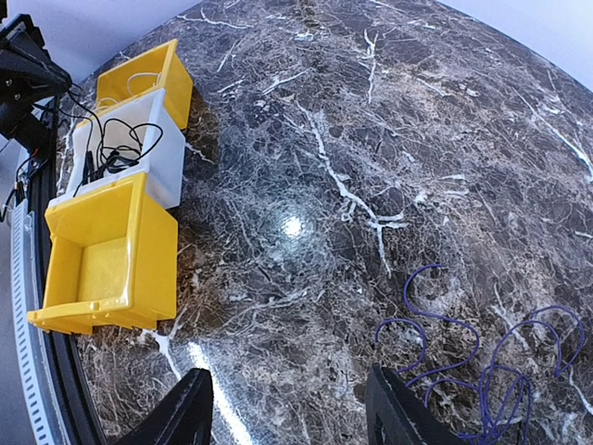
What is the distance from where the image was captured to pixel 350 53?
1.250 feet

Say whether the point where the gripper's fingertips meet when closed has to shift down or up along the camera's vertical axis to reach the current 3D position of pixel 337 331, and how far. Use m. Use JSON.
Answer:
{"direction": "down", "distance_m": 0.031}

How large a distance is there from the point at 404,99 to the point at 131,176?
0.29 m

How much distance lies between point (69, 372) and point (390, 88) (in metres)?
0.49

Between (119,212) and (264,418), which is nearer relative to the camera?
(264,418)

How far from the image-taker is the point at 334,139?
317mm

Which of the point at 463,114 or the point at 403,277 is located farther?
the point at 463,114

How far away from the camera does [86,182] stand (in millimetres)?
322

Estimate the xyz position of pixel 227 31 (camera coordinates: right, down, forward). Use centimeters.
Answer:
(-10.9, -34.4, 49.5)

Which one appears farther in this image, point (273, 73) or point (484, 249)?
point (273, 73)

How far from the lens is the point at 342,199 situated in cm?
28.3

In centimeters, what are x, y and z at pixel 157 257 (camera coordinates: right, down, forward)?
(-11.2, 2.9, 25.9)

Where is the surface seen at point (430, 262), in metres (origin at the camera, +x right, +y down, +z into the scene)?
(0.115, 0.032, 0.237)

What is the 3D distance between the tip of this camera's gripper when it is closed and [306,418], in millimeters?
147

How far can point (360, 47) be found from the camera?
0.38m

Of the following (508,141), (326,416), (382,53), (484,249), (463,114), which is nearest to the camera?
(326,416)

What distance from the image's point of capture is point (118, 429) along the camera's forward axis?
0.23 meters

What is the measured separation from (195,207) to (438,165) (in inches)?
9.67

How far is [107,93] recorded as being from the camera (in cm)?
40.7

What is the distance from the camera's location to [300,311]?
247 millimetres

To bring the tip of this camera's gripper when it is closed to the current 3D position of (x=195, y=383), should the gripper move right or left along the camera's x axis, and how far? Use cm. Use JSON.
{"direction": "left", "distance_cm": 2.7}

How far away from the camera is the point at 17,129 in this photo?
0.43 metres

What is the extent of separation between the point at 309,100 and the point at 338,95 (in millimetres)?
35

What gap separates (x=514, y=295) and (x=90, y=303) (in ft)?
1.09

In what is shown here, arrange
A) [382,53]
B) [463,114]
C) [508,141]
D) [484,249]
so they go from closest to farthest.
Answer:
[484,249] → [508,141] → [463,114] → [382,53]

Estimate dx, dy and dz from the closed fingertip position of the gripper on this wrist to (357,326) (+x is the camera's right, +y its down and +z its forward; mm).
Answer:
(53, 27, 136)

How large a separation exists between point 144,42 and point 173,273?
59.2 centimetres
